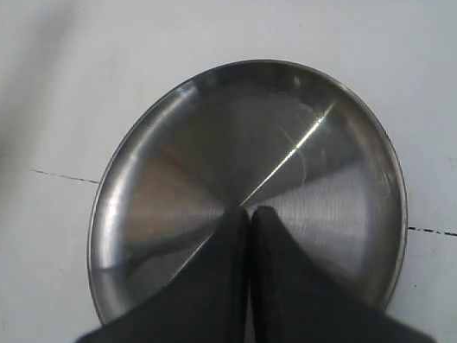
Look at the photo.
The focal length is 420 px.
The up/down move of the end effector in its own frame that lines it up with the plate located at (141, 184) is 9.5 centimeters down.
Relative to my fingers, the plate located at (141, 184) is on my left.
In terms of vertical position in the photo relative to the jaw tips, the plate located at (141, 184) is further up.
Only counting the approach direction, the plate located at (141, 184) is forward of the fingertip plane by 24.2 centimeters.
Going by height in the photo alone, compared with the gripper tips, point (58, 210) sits higher.
